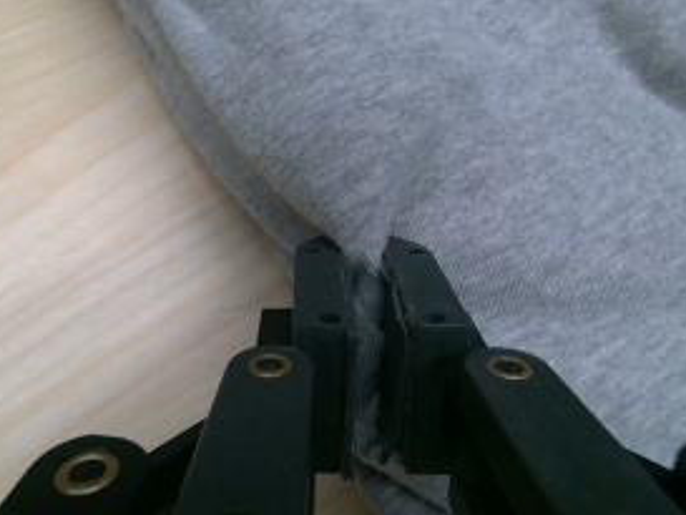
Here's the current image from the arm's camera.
1. Need to know if the point at column 684, row 1 is further from the camera than the point at column 368, row 383. Reply YES or NO.
YES.
2. Please report the distance between the lens and the point at column 606, row 214. (Unit: millimetres) Reply in plain English.
146 millimetres.
3. Estimate, in the real 3D scene, the distance from the point at column 606, row 214 to the point at column 616, row 144. (Unit: millimetres) Reply in plain English.
32 millimetres
4. Looking at this photo, what's the depth of the point at column 486, row 96, in millimetres? Reply in plain English.
It's roughly 163 millimetres from the lens.
5. What distance separates the point at column 116, row 199 from the camera, in millimetres? Reply in plain English.
The point at column 116, row 199 sits about 131 millimetres away.
6. Please tell me the depth of the point at column 616, row 144 as seen from the camera. (Unit: millimetres) Reply in plain English.
165 millimetres or so.
7. What depth does the camera see the point at column 81, row 23 at, in millimetres? Reply in plain English.
About 149 millimetres from the camera.
